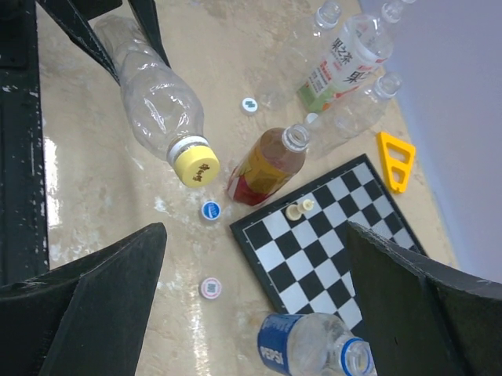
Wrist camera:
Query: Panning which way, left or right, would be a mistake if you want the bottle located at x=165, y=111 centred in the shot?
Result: Right.
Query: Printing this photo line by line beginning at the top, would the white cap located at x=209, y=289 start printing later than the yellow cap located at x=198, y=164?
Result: Yes.
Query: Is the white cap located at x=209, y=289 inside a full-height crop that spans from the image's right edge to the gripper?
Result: No.
